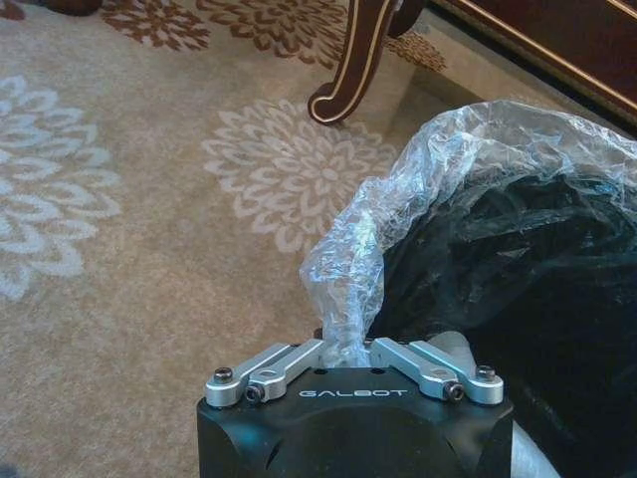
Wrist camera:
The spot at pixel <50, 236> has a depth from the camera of 466 mm.
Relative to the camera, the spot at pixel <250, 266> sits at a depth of 549 mm.
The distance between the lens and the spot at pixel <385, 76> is 1111 mm.
